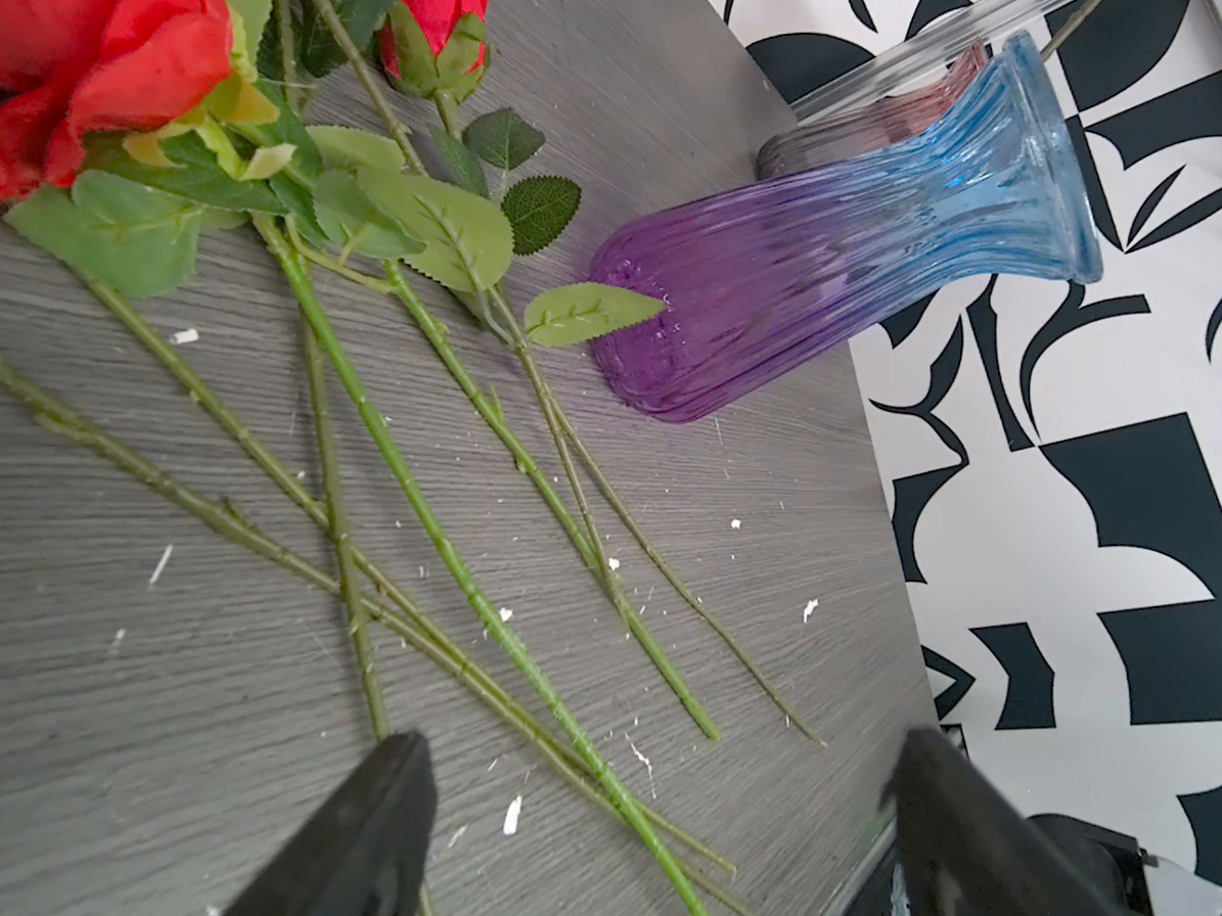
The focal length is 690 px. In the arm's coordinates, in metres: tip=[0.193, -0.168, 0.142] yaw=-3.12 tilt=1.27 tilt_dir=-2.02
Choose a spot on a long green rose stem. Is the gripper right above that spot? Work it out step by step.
Long green rose stem: pixel (273, 236)
Where the gripper would land: (165, 811)
Error right in the picture ≈ -0.023 m, after correcting for the viewing angle (in raw pixels, the point is right of the landing spot)
Error up in the picture ≈ 0.145 m
Picture right, in the arm's axes = (cos(yaw), sin(yaw)) = (cos(-3.12), sin(-3.12)) = (-1.000, -0.022)
Picture up, in the arm's axes = (-sin(yaw), cos(yaw)) = (0.022, -1.000)
Move = error right × picture right + error up × picture up = -0.023 × (-1.000, -0.022) + 0.145 × (0.022, -1.000) = (0.026, -0.144) m
New position = tip + move = (0.193, -0.168) + (0.026, -0.144) = (0.219, -0.312) m
Length of the move = √(0.026² + (-0.144)²) = 0.146 m
Lined up (within 0.02 m)? 0.146 ≥ 0.02, so no
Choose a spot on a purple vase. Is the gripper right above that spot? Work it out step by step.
Purple vase: pixel (777, 266)
Where the gripper would land: (165, 811)
Error right in the picture ≈ 0.145 m
Error up in the picture ≈ 0.203 m
Picture right, in the arm's axes = (cos(yaw), sin(yaw)) = (cos(-3.12), sin(-3.12)) = (-1.000, -0.022)
Picture up, in the arm's axes = (-sin(yaw), cos(yaw)) = (0.022, -1.000)
Move = error right × picture right + error up × picture up = 0.145 × (-1.000, -0.022) + 0.203 × (0.022, -1.000) = (-0.141, -0.206) m
New position = tip + move = (0.193, -0.168) + (-0.141, -0.206) = (0.052, -0.374) m
Length of the move = √((-0.141)² + (-0.206)²) = 0.250 m
Lined up (within 0.02 m)? 0.250 ≥ 0.02, so no
